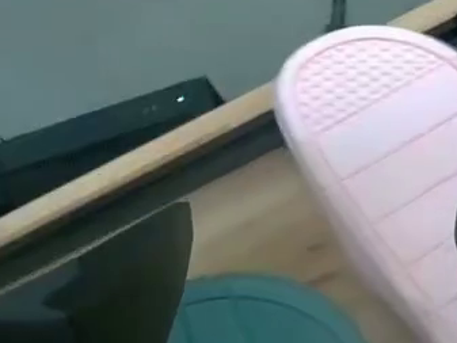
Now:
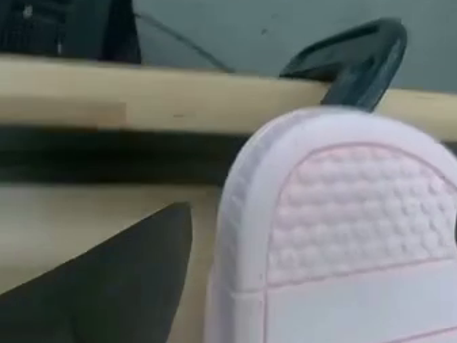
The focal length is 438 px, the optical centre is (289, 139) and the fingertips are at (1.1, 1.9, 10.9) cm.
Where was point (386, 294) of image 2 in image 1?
[394, 113]
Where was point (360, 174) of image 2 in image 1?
[333, 62]
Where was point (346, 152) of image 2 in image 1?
[321, 56]
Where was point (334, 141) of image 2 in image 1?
[316, 54]
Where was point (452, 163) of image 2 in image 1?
[391, 31]
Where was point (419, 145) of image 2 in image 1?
[362, 32]
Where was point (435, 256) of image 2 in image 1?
[407, 81]
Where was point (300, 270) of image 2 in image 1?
[327, 120]
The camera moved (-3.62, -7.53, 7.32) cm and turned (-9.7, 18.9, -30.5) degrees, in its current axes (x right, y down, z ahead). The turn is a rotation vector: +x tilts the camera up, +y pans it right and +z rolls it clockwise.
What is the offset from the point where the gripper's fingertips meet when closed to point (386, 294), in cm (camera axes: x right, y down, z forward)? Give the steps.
In image 1: (394, 113)
Lens distortion: small
Without the rotation = (394, 113) rotated by (9.7, -18.9, 30.5) degrees = (272, 61)
Parallax in y = 61 - 294 = -233 px
Pixels from centre = 61 - 139 = -78 px
Depth = (focal length * move down - pixels from centre * move ahead) / parallax = (438 * (-7.53) - (-78) * 7.32) / (-233) = (-3298.14 - (-570.96)) / (-233) = -2727.18 / (-233) = 11.7 cm
Right of the camera = (x - centre x) * depth / focal length = (386 - 289) * 11.7 / 438 = 2.6 cm
Down from the camera = (y - centre y) * depth / focal length = (294 - 139) * 11.7 / 438 = 4.1 cm
Offset = (right, down, depth) - fingertips = (2.6, 4.1, 11.7) - (1.1, 1.9, 10.9) = (1.5, 2.2, 0.8) cm
Is that point where the fingertips would close? no
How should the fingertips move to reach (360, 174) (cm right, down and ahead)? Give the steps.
In image 1: (333, 62)
Lens distortion: small
Without the rotation = (333, 62) rotated by (9.7, -18.9, 30.5) degrees = (248, -19)
Parallax in y = -19 - 174 = -193 px
Pixels from centre = -19 - 139 = -158 px
Depth = (focal length * move down - pixels from centre * move ahead) / parallax = (438 * (-7.53) - (-158) * 7.32) / (-193) = (-3298.14 - (-1156.56)) / (-193) = -2141.58 / (-193) = 11.1 cm
Right of the camera = (x - centre x) * depth / focal length = (360 - 289) * 11.1 / 438 = 1.8 cm
Down from the camera = (y - centre y) * depth / focal length = (174 - 139) * 11.1 / 438 = 0.9 cm
Offset = (right, down, depth) - fingertips = (1.8, 0.9, 11.1) - (1.1, 1.9, 10.9) = (0.7, -1.0, 0.2) cm
Is that point where the fingertips would close? maybe
